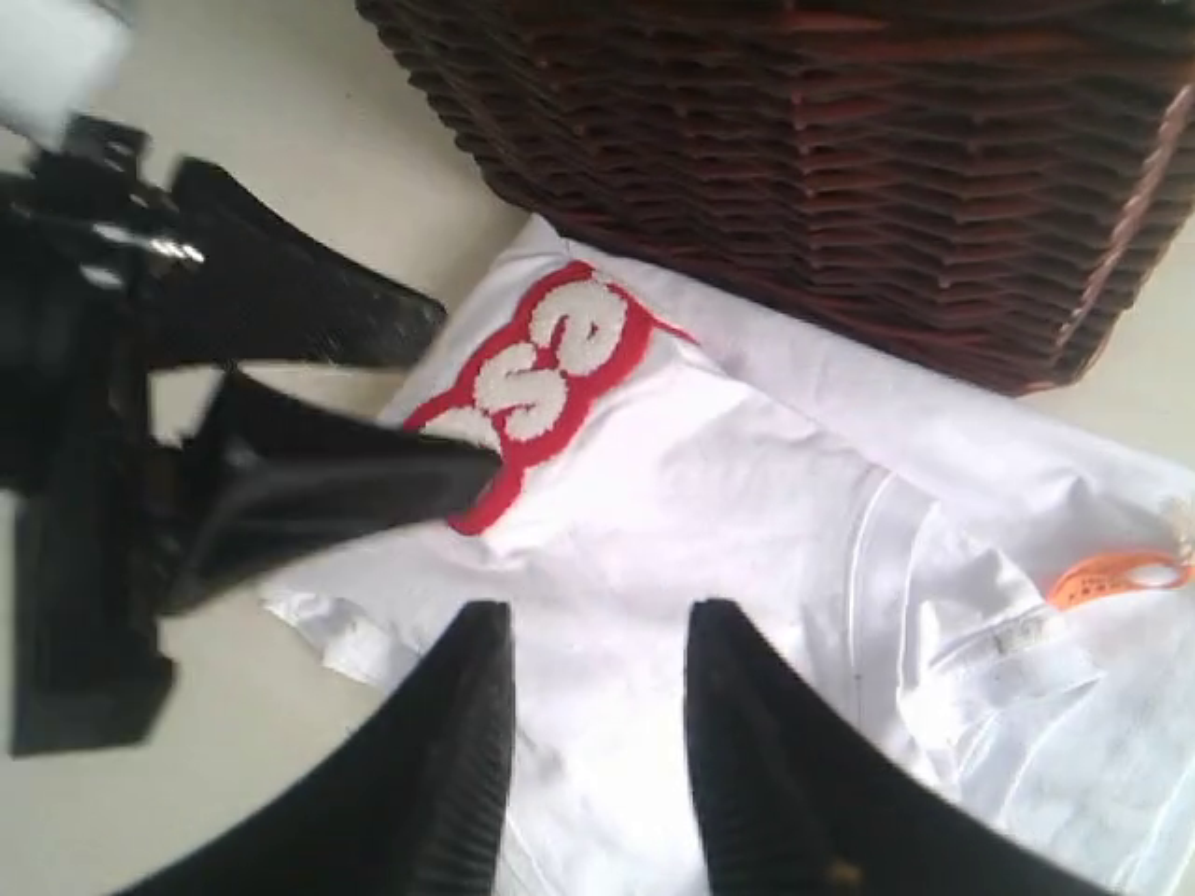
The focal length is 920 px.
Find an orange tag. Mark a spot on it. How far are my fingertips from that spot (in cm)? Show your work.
Where the fingertips would meet: at (606, 669), depth ~ 12.0 cm
Orange tag: at (1139, 570), depth ~ 33.1 cm
Forward = object depth - fingertip depth = 33.1 - 12.0 = 21.1 cm
Right of the fingertips ~ 19.3 cm
Down from the fingertips ~ 2.3 cm
Total distance = sqrt(forward**2 + right**2 + down**2) = sqrt(21.1**2 + 19.3**2 + 2.3**2) = 28.7 cm
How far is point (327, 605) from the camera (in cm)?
41.7
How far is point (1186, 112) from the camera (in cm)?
19.8
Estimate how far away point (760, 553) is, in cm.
36.4
